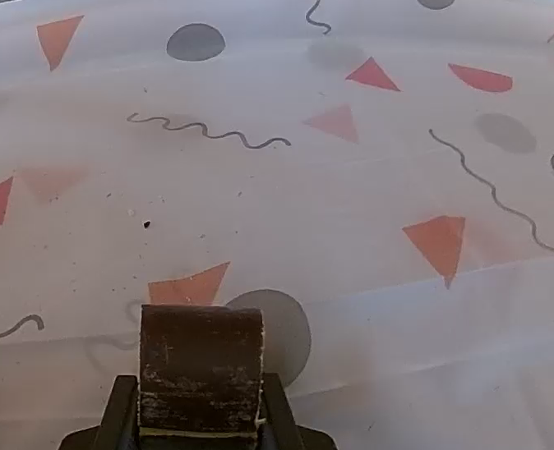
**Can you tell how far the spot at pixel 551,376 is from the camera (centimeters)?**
12.3 centimeters

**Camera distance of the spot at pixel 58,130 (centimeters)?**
19.9 centimeters

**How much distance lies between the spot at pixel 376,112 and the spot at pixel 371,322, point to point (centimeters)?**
10.7 centimeters

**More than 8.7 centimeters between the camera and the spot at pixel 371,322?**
Yes

